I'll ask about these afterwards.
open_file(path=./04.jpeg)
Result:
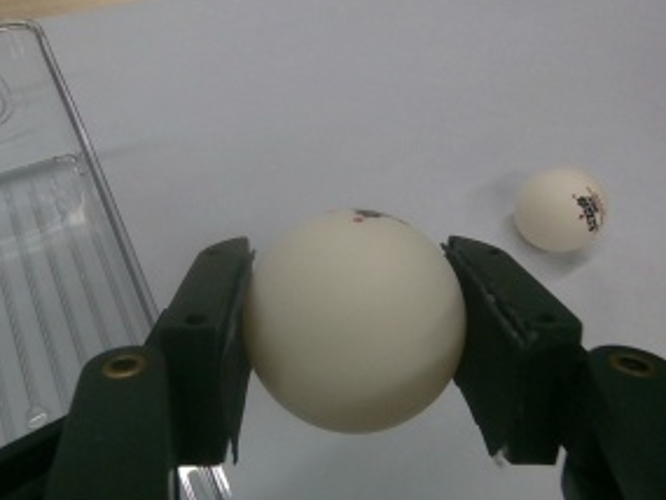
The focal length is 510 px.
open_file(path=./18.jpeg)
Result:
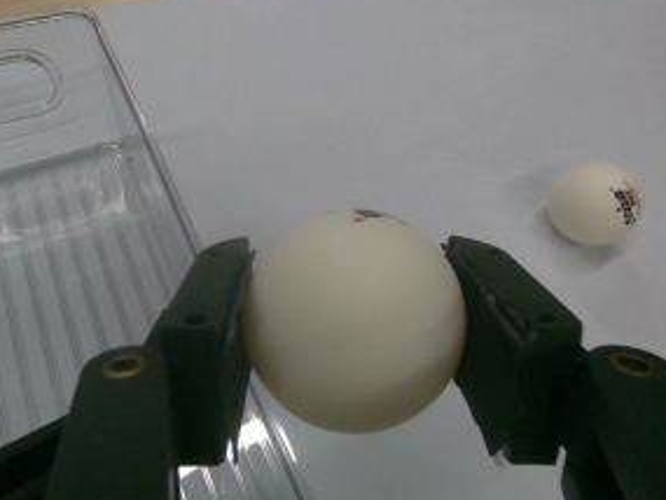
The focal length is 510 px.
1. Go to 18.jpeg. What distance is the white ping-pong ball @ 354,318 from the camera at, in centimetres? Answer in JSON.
{"result_cm": 7.0}
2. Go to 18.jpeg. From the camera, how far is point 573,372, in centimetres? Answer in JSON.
{"result_cm": 7.2}
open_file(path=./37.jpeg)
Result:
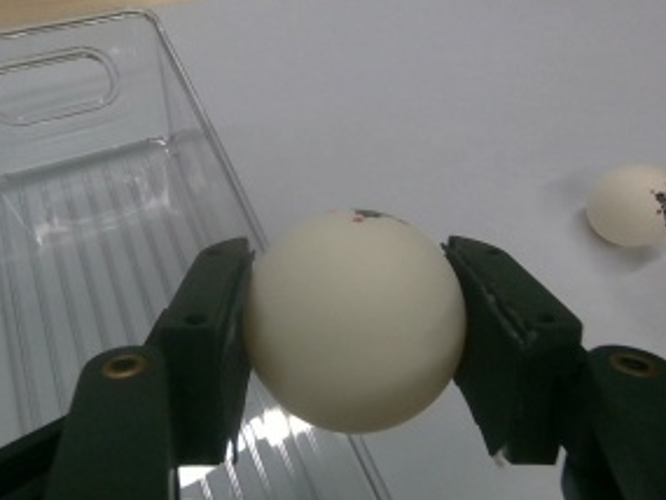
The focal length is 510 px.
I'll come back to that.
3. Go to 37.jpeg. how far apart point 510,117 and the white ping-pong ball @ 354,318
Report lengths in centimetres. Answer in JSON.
{"result_cm": 27.2}
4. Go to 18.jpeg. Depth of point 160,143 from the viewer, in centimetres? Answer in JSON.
{"result_cm": 25.7}
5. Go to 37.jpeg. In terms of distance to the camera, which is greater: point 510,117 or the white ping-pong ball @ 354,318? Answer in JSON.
{"result": "point 510,117"}
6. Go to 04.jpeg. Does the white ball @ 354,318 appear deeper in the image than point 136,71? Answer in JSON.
{"result": false}
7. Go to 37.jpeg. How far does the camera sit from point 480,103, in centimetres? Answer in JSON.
{"result_cm": 31.1}
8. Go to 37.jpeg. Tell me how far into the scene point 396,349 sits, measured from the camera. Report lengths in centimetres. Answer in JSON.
{"result_cm": 7.5}
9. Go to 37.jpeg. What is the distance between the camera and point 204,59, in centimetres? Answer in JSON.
{"result_cm": 30.0}
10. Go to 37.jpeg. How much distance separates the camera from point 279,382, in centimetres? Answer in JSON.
{"result_cm": 8.3}
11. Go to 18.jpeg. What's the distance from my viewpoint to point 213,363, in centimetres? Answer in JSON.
{"result_cm": 7.1}
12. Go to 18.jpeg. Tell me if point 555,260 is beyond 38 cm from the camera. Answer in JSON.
{"result": false}
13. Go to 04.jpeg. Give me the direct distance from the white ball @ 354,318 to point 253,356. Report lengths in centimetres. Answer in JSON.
{"result_cm": 2.4}
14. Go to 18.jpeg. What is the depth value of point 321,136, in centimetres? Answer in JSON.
{"result_cm": 27.6}
